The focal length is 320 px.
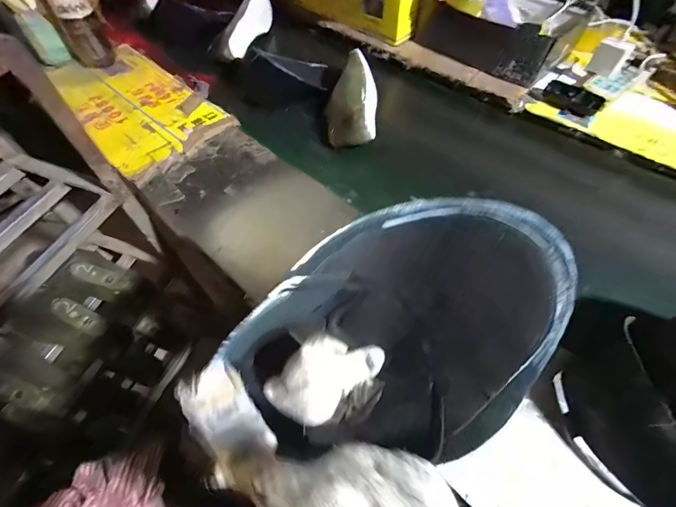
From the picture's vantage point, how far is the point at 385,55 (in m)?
0.814

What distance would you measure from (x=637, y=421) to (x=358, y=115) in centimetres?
55.5

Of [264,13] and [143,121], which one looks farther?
[264,13]

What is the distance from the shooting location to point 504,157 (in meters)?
0.697

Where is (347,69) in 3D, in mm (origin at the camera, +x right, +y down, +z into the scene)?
(20, -377, 662)

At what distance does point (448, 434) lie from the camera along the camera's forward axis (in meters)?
0.242

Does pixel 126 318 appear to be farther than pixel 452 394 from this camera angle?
Yes

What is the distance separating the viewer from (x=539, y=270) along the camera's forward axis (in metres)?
0.227

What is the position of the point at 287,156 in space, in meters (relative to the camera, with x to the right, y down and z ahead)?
(-0.119, -0.228, 0.755)

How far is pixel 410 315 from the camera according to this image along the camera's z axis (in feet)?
0.895

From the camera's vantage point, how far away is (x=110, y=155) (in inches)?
22.81

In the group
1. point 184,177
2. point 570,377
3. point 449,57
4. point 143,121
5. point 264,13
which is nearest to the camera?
point 570,377

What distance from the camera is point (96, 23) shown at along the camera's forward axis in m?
0.685

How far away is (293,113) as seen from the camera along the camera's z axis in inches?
28.67

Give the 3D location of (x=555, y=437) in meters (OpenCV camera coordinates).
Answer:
(0.238, 0.202, 0.354)

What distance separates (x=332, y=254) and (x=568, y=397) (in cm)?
33.3

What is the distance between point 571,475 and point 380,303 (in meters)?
0.286

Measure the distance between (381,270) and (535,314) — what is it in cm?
11.5

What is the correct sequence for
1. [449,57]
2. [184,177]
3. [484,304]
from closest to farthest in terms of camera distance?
[484,304] → [184,177] → [449,57]

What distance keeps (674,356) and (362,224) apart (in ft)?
1.269

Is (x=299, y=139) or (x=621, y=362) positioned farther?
(x=299, y=139)

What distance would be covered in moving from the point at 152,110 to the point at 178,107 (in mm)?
49

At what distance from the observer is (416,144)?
0.792 meters
